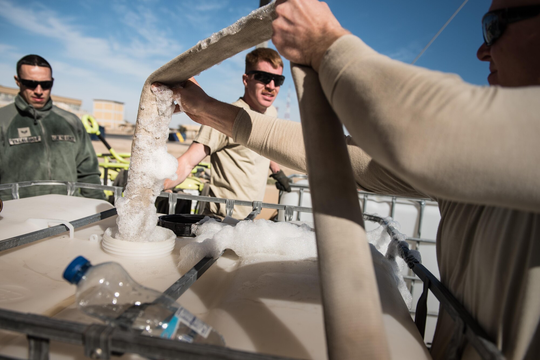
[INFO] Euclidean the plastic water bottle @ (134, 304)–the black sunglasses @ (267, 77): 113 cm.
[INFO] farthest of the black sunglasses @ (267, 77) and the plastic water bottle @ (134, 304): The black sunglasses.
